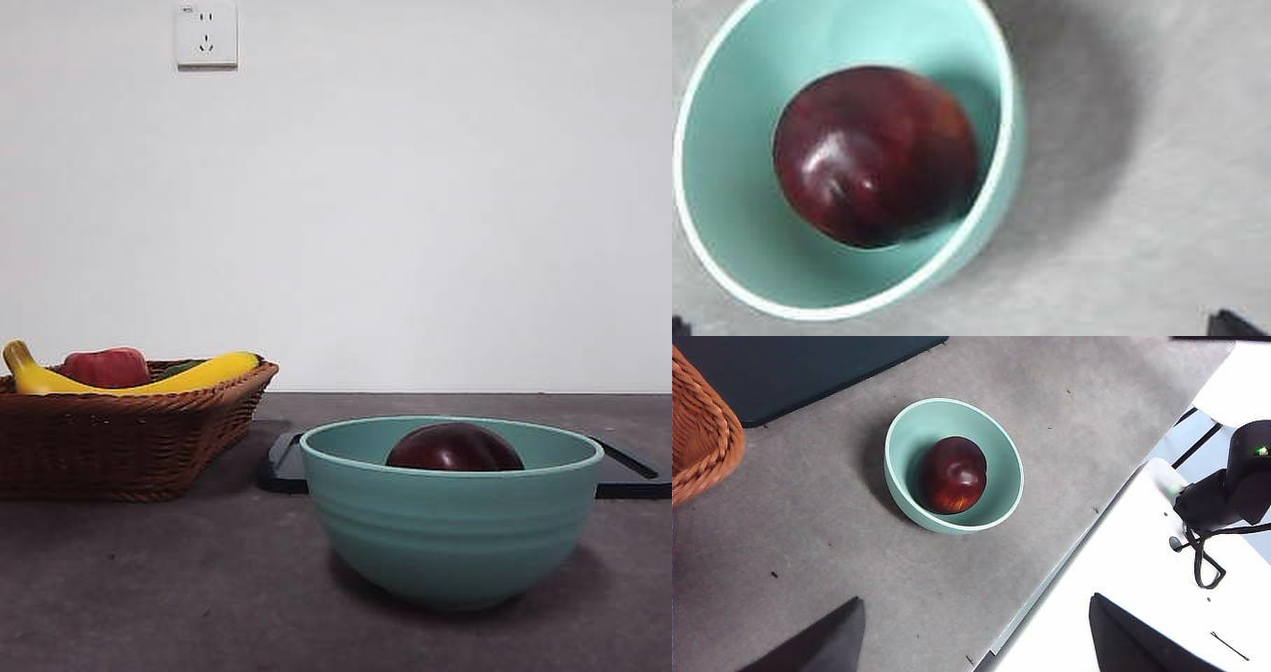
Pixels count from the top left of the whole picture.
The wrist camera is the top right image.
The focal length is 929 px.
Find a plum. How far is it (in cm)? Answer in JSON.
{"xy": [877, 157], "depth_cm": 27.8}
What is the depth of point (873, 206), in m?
0.279
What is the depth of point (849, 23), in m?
0.324
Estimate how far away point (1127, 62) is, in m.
0.315
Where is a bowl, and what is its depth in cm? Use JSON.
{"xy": [733, 72], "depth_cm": 31.8}
